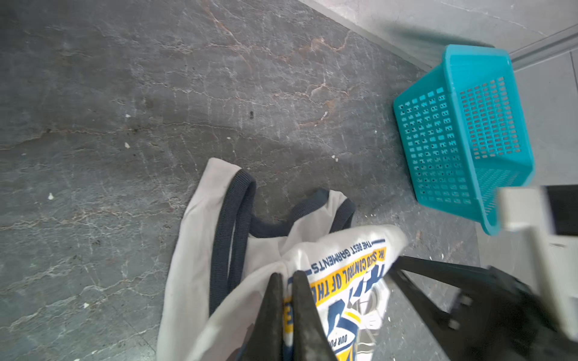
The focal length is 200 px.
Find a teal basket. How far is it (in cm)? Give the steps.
Pixel: (458, 112)
Endpoints: (444, 52), (487, 233)
Span in pixels = √((487 − 444)² + (233 − 52)²) = 186 px
Actual span ≈ 23.7 cm
Distance from the camera = focal length × actual span ÷ span in pixels = 200 × 23.7 ÷ 186 = 25.5 cm
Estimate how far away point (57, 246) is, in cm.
14.6
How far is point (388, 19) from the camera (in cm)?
36.2
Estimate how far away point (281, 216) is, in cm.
23.8
